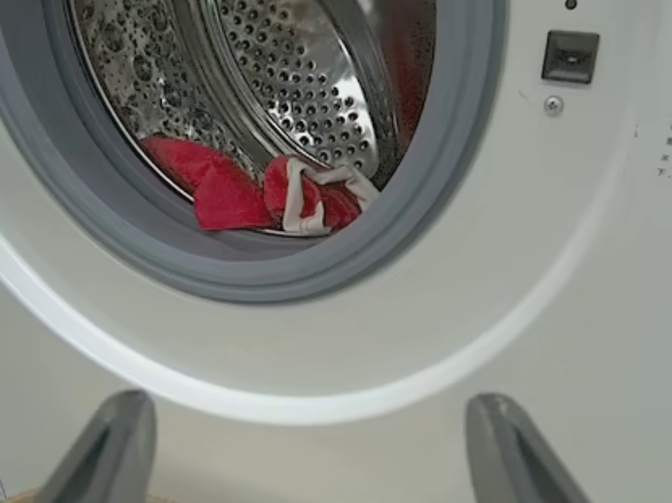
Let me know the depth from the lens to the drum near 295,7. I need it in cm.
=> 77.4 cm or so.
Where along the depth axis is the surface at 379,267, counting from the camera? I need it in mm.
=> Looks like 432 mm.
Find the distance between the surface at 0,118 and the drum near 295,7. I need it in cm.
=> It comes to 35.4 cm.
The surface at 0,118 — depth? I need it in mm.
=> 499 mm.
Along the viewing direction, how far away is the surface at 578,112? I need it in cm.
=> It's roughly 36.1 cm from the lens.
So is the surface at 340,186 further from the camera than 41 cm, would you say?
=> Yes.
